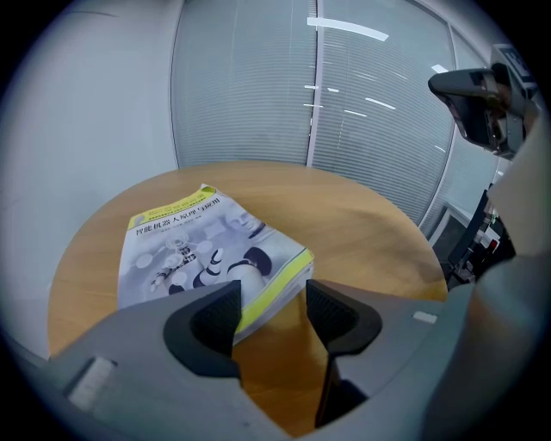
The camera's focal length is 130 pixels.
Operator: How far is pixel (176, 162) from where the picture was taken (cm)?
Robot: Maybe 92.0 cm.
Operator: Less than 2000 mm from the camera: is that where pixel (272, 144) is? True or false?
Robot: true
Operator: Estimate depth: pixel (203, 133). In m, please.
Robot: Roughly 0.788 m.
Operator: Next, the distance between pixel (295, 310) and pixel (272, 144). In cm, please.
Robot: Close to 87.5 cm.
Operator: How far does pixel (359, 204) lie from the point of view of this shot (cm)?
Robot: Its depth is about 31.2 cm.
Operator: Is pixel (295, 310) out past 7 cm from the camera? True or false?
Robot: true
